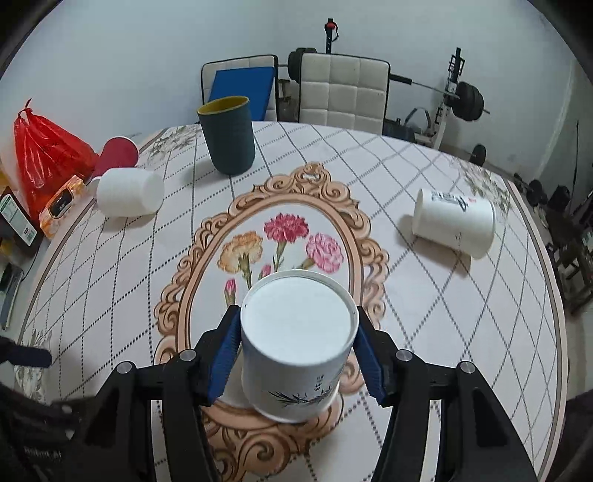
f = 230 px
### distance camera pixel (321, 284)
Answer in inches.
4.7 inches.

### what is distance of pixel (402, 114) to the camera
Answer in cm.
164.0 centimeters.

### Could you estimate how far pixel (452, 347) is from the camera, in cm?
18.3 centimeters.

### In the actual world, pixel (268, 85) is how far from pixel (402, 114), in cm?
151.0 centimeters.

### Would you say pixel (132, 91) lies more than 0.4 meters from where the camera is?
Yes.

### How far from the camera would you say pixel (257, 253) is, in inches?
10.1 inches.

